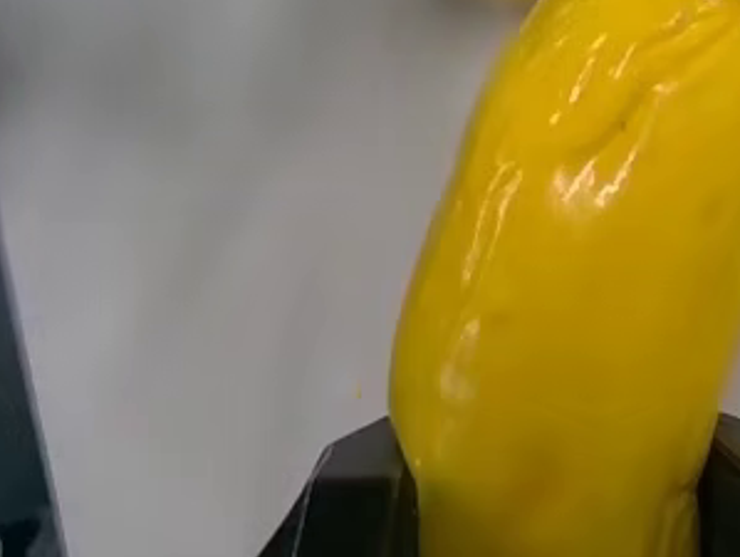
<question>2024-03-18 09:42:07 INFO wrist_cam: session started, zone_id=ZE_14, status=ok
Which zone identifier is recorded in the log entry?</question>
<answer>ZE_14</answer>
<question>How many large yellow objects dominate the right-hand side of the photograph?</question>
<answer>There is one large yellow object.</answer>
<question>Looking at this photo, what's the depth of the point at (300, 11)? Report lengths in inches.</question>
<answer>9.5 inches</answer>
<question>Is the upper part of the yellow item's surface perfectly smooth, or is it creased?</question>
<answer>The upper part of its surface is creased.</answer>
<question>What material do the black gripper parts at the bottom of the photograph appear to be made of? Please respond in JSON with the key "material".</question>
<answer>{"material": "plastic"}</answer>
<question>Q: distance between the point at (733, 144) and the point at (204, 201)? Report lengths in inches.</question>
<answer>6.5 inches</answer>
